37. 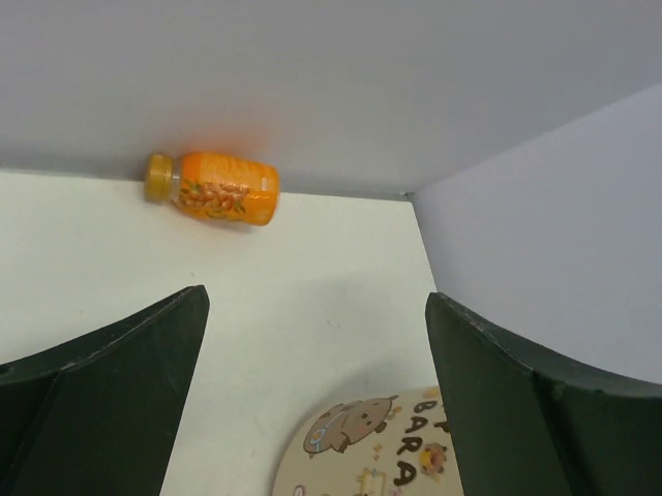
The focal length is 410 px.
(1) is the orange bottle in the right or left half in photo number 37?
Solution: left
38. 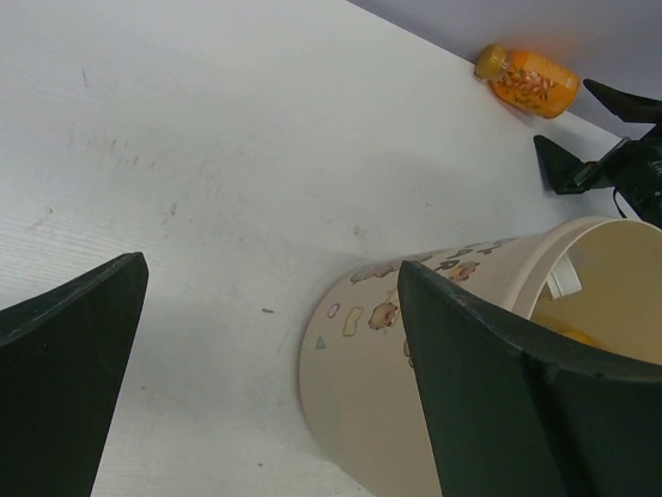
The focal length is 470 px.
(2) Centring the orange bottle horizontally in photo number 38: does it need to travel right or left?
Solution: left
